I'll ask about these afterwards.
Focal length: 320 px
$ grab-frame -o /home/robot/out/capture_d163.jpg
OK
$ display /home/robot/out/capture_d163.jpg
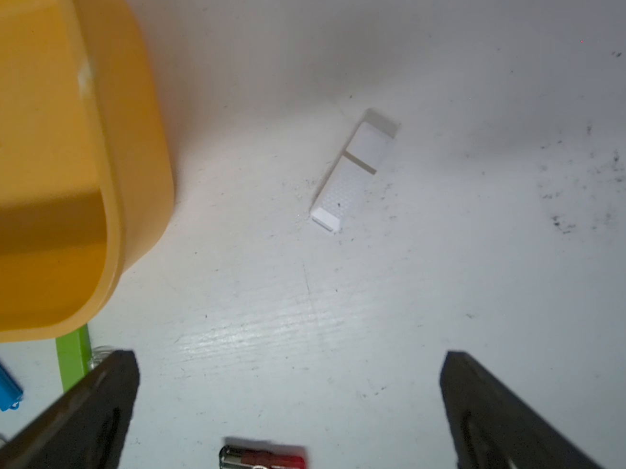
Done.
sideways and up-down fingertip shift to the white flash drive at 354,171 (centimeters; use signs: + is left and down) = (-3.7, -2.3)
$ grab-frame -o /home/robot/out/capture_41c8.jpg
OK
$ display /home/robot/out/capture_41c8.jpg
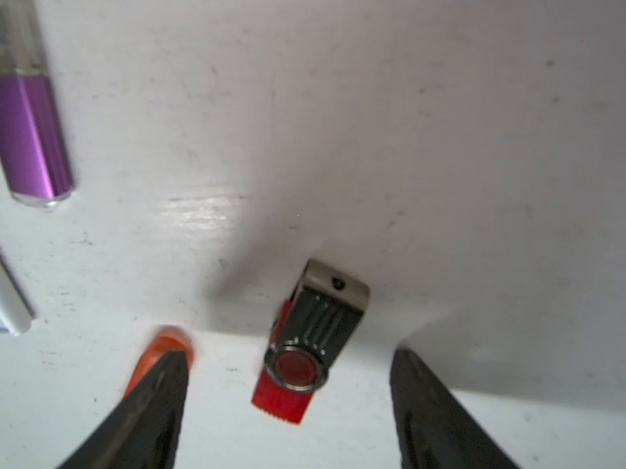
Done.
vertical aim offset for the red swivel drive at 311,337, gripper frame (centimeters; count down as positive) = -1.6
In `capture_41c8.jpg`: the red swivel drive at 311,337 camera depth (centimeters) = 8.6
